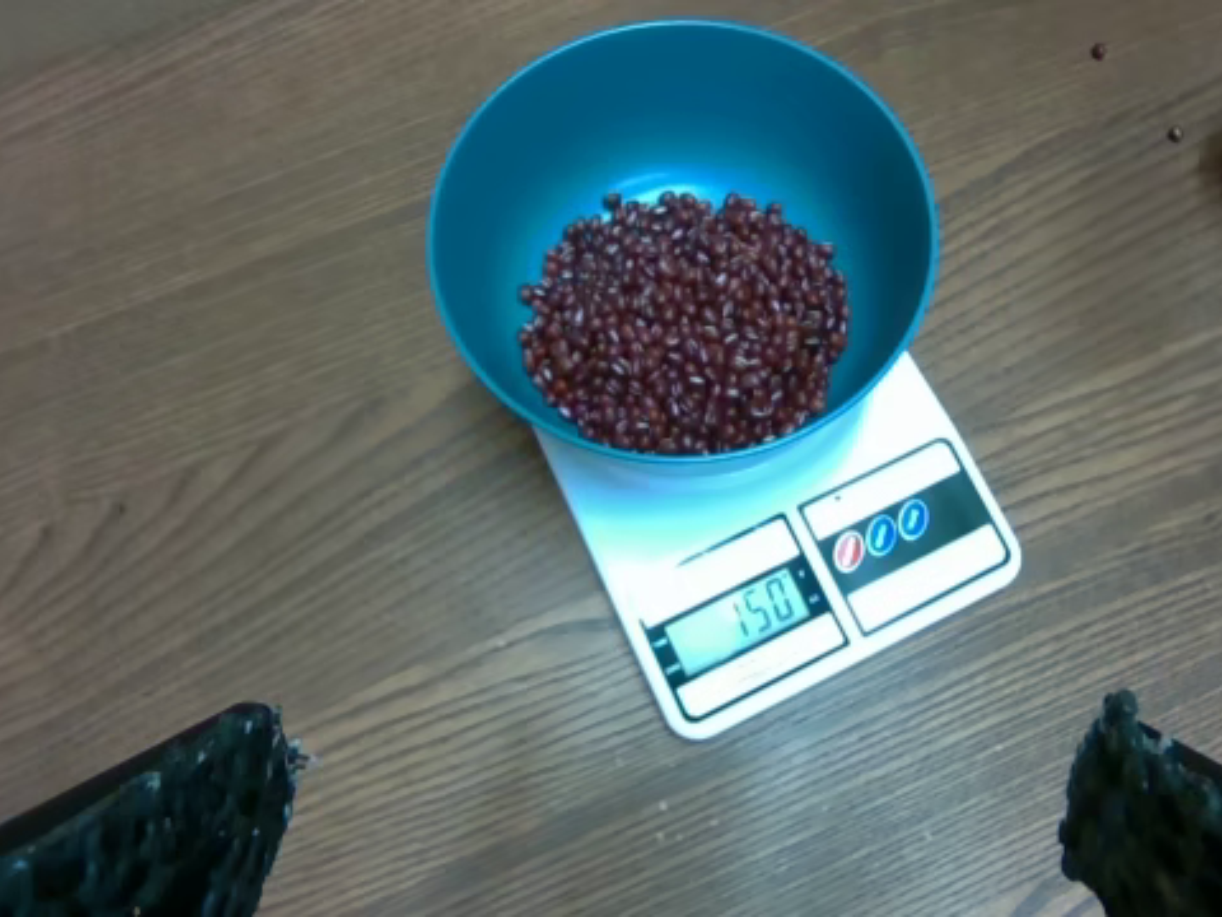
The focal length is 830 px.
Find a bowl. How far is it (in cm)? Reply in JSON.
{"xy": [703, 110], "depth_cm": 32.6}
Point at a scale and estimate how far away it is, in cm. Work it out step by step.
Position in the image: (782, 561)
Edge pixels: (608, 594), (950, 423)
Size in the image = √((950 - 608)² + (594 - 423)²) = 382 px
Physical size ≈ 15.3 cm
Depth = focal length × physical size / size in the image = 830 × 15.3 / 382 = 33.2 cm
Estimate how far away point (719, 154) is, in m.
0.34
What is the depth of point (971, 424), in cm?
35.9
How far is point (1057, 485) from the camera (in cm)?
34.9
